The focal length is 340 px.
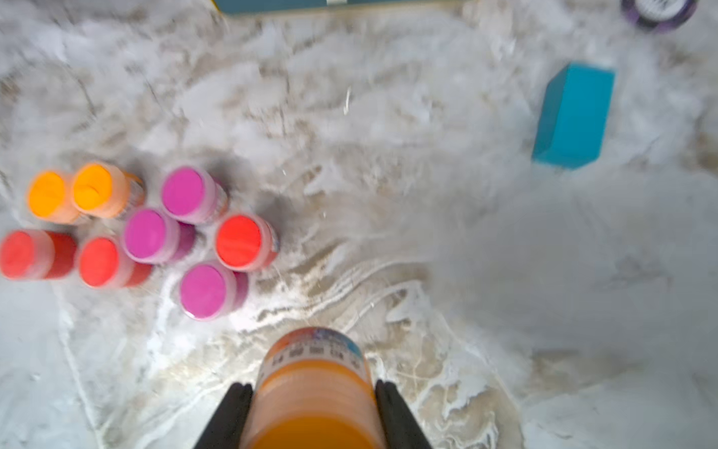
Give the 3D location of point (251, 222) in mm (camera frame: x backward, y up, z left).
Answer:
(-197, 1, 66)

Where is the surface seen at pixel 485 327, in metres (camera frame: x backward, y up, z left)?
(-0.221, -0.057, -0.074)

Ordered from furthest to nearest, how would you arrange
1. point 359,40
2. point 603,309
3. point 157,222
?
point 359,40
point 603,309
point 157,222

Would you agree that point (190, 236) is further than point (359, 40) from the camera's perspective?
No

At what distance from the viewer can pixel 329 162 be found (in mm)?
234

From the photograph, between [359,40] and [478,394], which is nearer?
[478,394]

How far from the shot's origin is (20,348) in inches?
8.91

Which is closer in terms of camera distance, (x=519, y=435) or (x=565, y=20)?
(x=519, y=435)

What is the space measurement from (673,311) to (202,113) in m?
0.319

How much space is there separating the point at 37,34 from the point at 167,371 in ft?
0.957

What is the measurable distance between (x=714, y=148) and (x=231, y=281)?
29.5cm

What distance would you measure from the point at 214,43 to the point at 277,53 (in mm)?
53

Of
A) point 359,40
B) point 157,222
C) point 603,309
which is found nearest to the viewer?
point 157,222

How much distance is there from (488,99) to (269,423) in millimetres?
226

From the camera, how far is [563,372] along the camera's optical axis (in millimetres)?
217

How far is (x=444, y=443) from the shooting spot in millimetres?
215

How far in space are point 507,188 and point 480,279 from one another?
0.056 metres

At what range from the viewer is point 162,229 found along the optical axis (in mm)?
198

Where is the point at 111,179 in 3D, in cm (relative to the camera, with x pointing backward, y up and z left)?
(-20.4, 2.8, 16.4)

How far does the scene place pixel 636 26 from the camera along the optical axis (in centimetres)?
23.7

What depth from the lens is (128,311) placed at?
0.227m

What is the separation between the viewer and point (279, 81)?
0.791 ft

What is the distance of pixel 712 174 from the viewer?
0.743 feet
